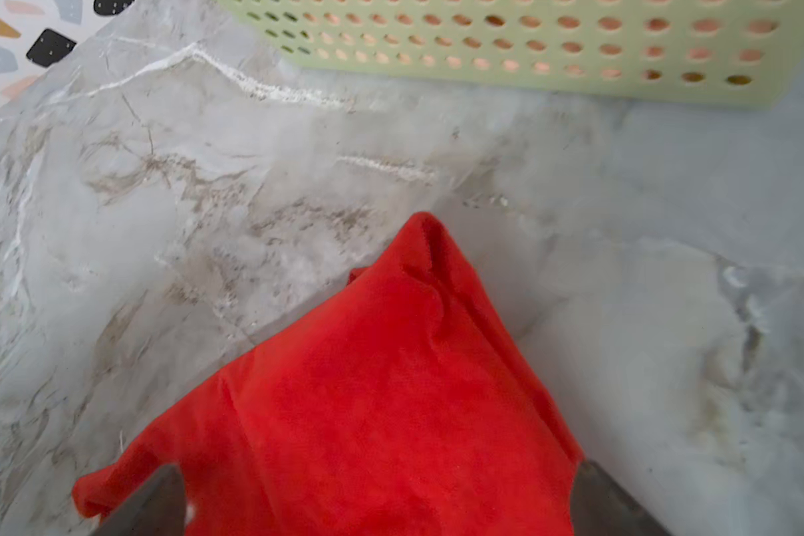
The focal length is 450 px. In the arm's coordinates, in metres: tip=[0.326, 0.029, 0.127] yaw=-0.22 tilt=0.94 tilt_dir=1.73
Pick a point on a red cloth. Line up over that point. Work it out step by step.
Red cloth: at (376, 452)
Where the gripper would land: (482, 455)
Offset right in the picture ≈ -0.044 m
Offset up in the picture ≈ 0.000 m
Picture right, in the arm's axes = (cos(yaw), sin(yaw)) = (cos(-0.22), sin(-0.22)) = (0.976, -0.218)
Picture up, in the arm's axes = (-sin(yaw), cos(yaw)) = (0.218, 0.976)
Move = offset right × picture right + offset up × picture up = -0.044 × (0.976, -0.218) + 0.000 × (0.218, 0.976) = (-0.043, 0.010) m
Target = tip + move = (0.326, 0.029) + (-0.043, 0.010) = (0.283, 0.039) m
Distance to move = √((-0.043)² + 0.010²) = 0.044 m
Lined up already (within 0.02 m)? 0.044 ≥ 0.02, so no
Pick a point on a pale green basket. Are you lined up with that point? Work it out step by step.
Pale green basket: at (677, 33)
Where the gripper would land: (482, 455)
Offset right in the picture ≈ 0.087 m
Offset up in the picture ≈ 0.127 m
Picture right, in the arm's axes = (cos(yaw), sin(yaw)) = (cos(-0.22), sin(-0.22)) = (0.976, -0.218)
Picture up, in the arm's axes = (-sin(yaw), cos(yaw)) = (0.218, 0.976)
Move = offset right × picture right + offset up × picture up = 0.087 × (0.976, -0.218) + 0.127 × (0.218, 0.976) = (0.113, 0.105) m
Target = tip + move = (0.326, 0.029) + (0.113, 0.105) = (0.439, 0.134) m
Distance to move = √(0.113² + 0.105²) = 0.154 m
Lined up (within 0.02 m)? 0.154 ≥ 0.02, so no
